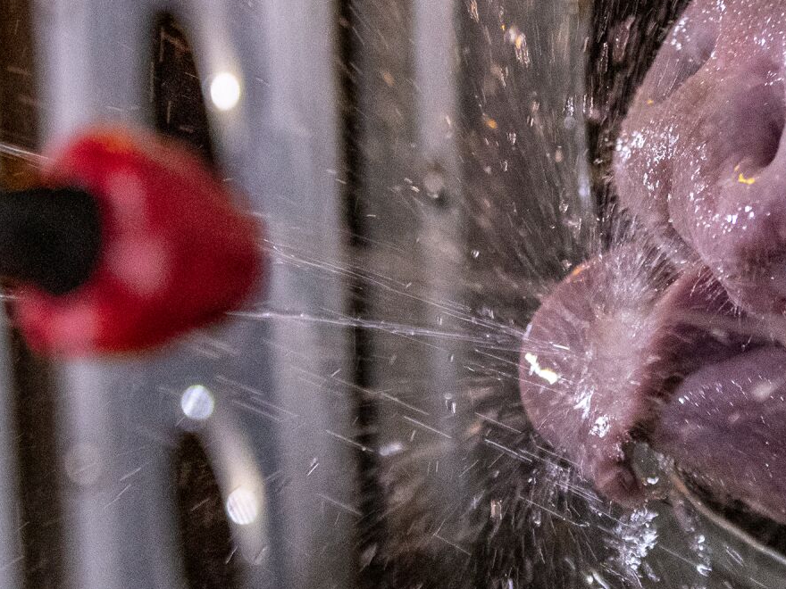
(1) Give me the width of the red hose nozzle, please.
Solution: 0.038 meters
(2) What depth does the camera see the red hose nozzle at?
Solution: 0.364 meters
